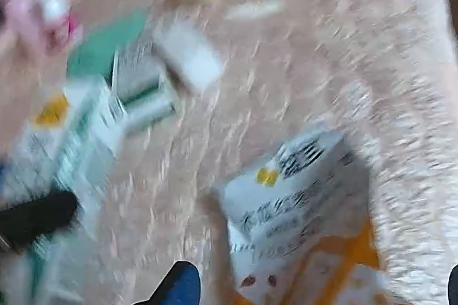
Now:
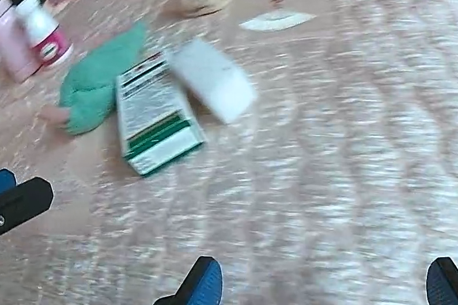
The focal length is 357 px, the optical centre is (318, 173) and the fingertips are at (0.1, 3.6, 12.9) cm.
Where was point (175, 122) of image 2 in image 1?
[154, 90]
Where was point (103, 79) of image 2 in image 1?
[105, 55]
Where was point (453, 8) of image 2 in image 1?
out of view
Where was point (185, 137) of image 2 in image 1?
[160, 101]
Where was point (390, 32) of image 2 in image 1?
[350, 19]
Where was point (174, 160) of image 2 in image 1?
[150, 121]
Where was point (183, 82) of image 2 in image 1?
[165, 57]
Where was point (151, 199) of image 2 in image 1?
[129, 151]
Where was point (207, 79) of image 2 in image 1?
[182, 53]
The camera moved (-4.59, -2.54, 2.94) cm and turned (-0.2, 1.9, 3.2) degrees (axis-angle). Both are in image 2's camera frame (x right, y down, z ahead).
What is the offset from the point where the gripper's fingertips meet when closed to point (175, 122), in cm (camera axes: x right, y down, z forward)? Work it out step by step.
Match in image 1: (154, 90)
Lens distortion: too large to triangulate
Estimated depth: about 20.2 cm
Right of the camera: about -8.7 cm
Down from the camera: about -3.1 cm
From the fingertips = (right, down, depth) - fingertips = (-8.7, -3.1, 20.2) - (0.1, 3.6, 12.9) = (-8.8, -6.7, 7.3) cm
Would the fingertips close on that exact spot? no
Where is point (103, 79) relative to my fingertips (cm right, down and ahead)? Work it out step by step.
Match in image 1: (105, 55)
Lens distortion: too large to triangulate
Estimated depth: about 24.7 cm
Right of the camera: about -17.7 cm
Down from the camera: about -7.8 cm
From the fingertips = (right, down, depth) - fingertips = (-17.7, -7.8, 24.7) - (0.1, 3.6, 12.9) = (-17.8, -11.4, 11.8) cm
Would the fingertips close on that exact spot? no
